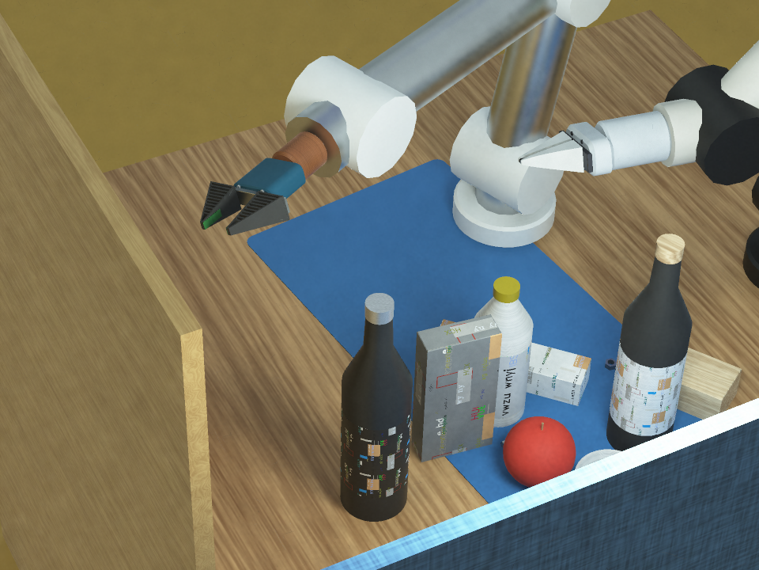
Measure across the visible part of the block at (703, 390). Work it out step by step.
Physical size ≈ 7.3 cm
Edge pixels: (694, 416), (716, 359)
Apparent size = √((716 − 694)² + (416 − 359)²) = 61 px
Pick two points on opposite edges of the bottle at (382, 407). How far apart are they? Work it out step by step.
Physical size ≈ 7.4 cm
Edge pixels: (342, 406), (411, 408)
Apparent size = √((411 − 342)² + (408 − 406)²) = 69 px
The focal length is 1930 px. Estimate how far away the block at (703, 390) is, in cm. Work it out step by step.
Distance from the camera = focal length × physical size / apparent size = 1930 × 7.3 / 61 = 231.0 cm
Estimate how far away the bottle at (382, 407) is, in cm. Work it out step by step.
Distance from the camera = focal length × physical size / apparent size = 1930 × 7.4 / 69 = 207.0 cm
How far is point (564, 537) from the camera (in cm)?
166.0
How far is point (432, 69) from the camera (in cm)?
220.0
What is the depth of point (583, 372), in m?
2.28
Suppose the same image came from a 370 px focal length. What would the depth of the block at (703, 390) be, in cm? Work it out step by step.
Distance from the camera = focal length × physical size / apparent size = 370 × 7.3 / 61 = 44.3 cm
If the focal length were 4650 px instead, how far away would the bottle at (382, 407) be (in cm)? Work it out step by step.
Distance from the camera = focal length × physical size / apparent size = 4650 × 7.4 / 69 = 498.7 cm
